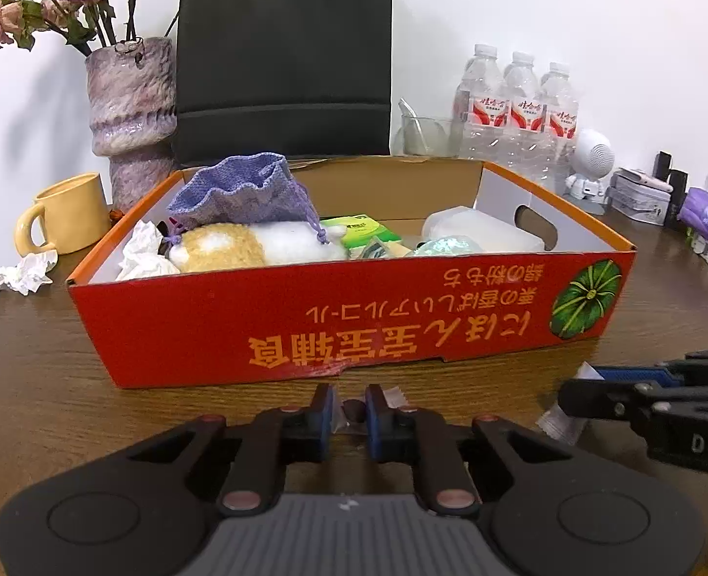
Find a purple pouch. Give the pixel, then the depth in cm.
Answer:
(244,192), 20.2 cm

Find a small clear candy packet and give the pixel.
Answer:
(351, 408)

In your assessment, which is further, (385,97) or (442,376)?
(385,97)

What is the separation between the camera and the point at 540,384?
0.610 feet

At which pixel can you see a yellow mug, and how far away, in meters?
(66,214), 0.319 meters

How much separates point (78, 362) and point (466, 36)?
0.597 m

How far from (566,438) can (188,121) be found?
468mm

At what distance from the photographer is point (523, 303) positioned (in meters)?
0.184

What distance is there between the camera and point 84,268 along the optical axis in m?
0.148

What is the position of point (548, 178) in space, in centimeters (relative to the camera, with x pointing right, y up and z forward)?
(30.2, 17.3, 49.3)

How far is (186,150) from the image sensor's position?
390 mm

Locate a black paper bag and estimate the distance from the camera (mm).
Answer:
(283, 65), 354 mm

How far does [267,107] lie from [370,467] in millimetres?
386

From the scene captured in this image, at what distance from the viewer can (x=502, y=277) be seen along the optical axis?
170 mm

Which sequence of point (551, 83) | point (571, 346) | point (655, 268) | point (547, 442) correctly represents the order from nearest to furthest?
1. point (547, 442)
2. point (571, 346)
3. point (655, 268)
4. point (551, 83)

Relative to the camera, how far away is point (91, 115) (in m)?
0.346

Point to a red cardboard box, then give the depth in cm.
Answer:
(331, 313), 16.3 cm

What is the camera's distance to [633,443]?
14.3cm

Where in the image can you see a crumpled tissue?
(14, 280)

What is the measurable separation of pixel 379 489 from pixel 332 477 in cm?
2.1

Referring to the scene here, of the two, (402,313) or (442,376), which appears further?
(442,376)

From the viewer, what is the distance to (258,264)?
21.1 cm

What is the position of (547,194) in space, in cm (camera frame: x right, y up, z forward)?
(16.7, 8.3, 27.6)
